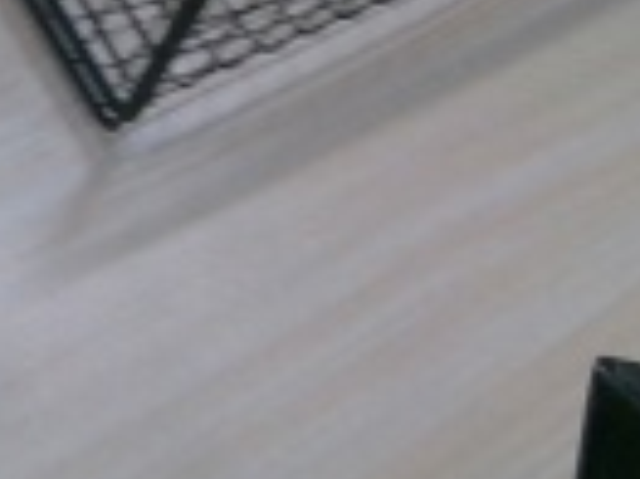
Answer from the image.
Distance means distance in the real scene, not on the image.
<question>Distance of the spot at pixel (124, 12) relative to the spot at pixel (388, 193)? Reply in plain English.</question>
<answer>approx 3.1 in</answer>
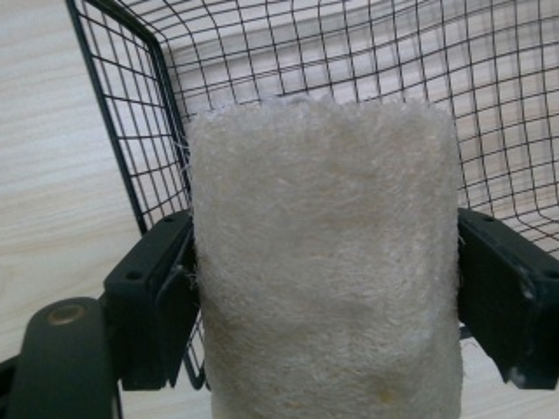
<question>Distance of the spot at pixel (551, 398) relative to the spot at pixel (273, 84)? Reply in plain English.</question>
<answer>approx 10.5 in</answer>
